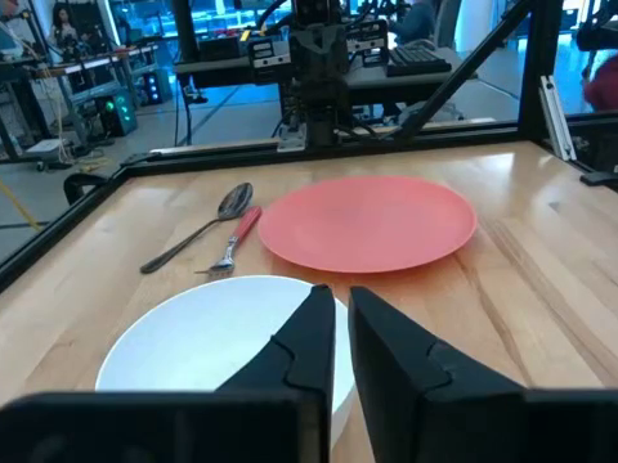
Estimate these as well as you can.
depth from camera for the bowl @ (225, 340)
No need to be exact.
around 0.3 metres

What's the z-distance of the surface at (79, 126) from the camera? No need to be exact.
around 4.0 metres

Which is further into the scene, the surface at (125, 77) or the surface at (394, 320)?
the surface at (125, 77)

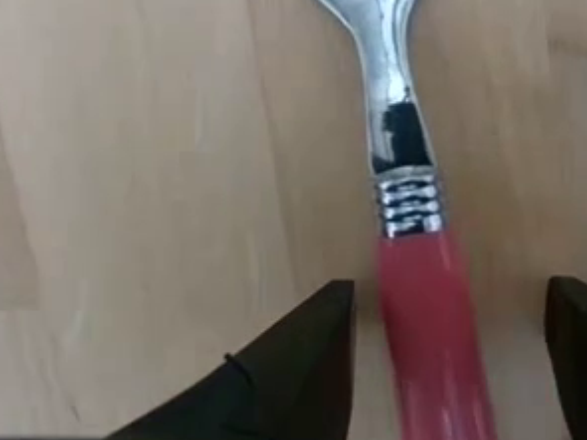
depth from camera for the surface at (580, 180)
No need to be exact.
around 0.1 metres

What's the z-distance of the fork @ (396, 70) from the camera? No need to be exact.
around 0.1 metres

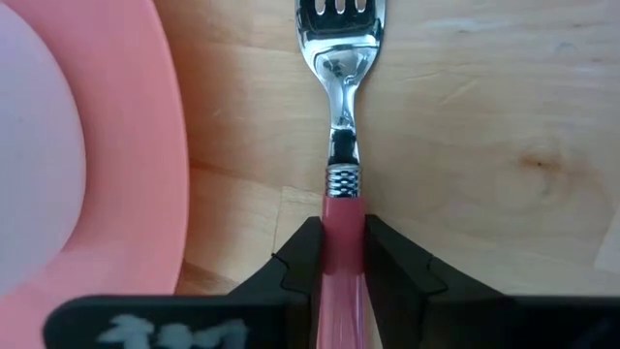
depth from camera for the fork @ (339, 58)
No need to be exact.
around 0.1 metres

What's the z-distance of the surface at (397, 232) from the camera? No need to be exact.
around 0.1 metres

